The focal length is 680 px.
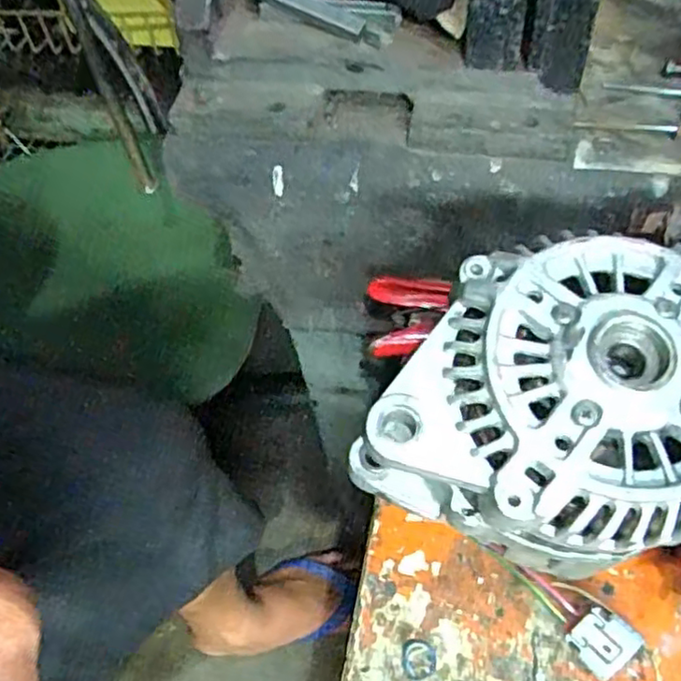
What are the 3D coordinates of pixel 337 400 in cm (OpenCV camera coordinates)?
(-0.2, 6.2, 63.5)

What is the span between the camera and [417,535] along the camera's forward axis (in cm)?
35.6

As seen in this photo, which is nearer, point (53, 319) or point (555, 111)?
point (555, 111)

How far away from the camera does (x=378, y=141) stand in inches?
17.83

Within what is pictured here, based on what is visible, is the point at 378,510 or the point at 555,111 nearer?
the point at 378,510

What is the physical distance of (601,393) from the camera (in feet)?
0.825

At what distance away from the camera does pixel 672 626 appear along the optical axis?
1.023 feet

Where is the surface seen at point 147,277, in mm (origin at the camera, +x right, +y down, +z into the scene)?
(-243, -70, 890)

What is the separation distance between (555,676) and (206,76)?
16.42 inches

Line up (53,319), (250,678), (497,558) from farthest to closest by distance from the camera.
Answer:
1. (53,319)
2. (250,678)
3. (497,558)

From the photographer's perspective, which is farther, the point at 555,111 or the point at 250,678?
the point at 250,678

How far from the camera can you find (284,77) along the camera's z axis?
46.5 cm

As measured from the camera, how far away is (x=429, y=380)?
27.2 cm

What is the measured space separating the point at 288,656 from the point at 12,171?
0.700m

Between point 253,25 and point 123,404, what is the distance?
612 mm

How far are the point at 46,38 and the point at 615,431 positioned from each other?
95.1 cm

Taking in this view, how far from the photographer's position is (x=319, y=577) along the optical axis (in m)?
0.782

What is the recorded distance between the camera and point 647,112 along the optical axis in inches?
17.77

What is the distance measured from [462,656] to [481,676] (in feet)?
0.042

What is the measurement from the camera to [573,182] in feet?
1.410

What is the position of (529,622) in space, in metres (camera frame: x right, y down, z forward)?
(0.096, 0.144, 0.321)

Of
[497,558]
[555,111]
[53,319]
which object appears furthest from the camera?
[53,319]

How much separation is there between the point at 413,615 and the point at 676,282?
19.7 centimetres
